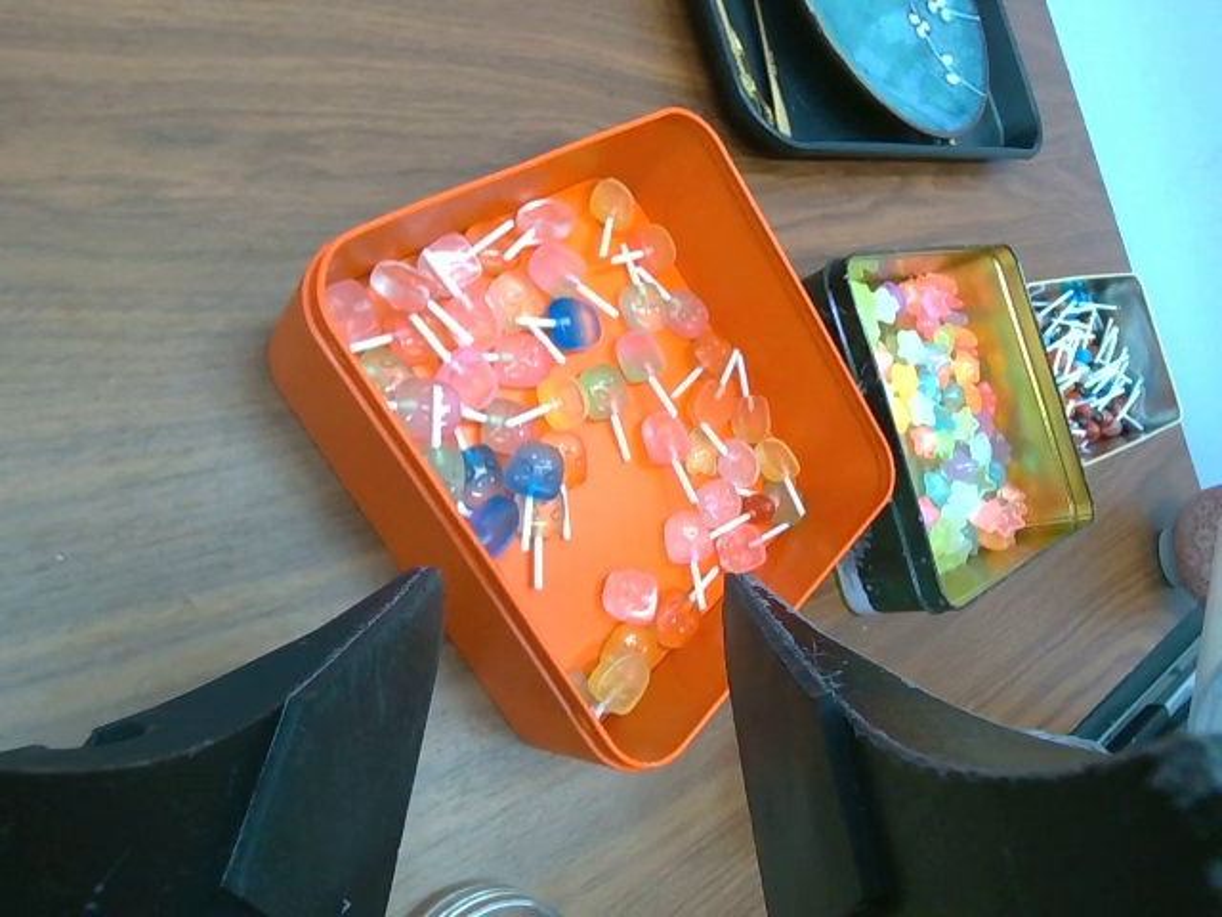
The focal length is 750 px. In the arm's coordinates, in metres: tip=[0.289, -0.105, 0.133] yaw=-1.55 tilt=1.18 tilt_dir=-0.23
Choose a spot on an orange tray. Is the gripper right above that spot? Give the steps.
Orange tray: at (524, 639)
Spot straight below the gripper: (401, 620)
Error right in the picture: about 0.021 m
Error up in the picture: about -0.006 m
Picture right, in the arm's axes = (cos(yaw), sin(yaw)) = (cos(-1.55), sin(-1.55)) = (0.021, -1.000)
Picture up, in the arm's axes = (-sin(yaw), cos(yaw)) = (1.000, 0.021)
Move = error right * picture right + error up * picture up = 0.021 * (0.021, -1.000) + (-0.006) * (1.000, 0.021) = (-0.006, -0.021) m
Goal = tip + move = (0.289, -0.105) + (-0.006, -0.021) = (0.283, -0.126) m
Length of the move = sqrt((-0.006)^2 + (-0.021)^2) = 0.022 m
Lined up (within 0.02 m)? 0.022 >= 0.02, so no
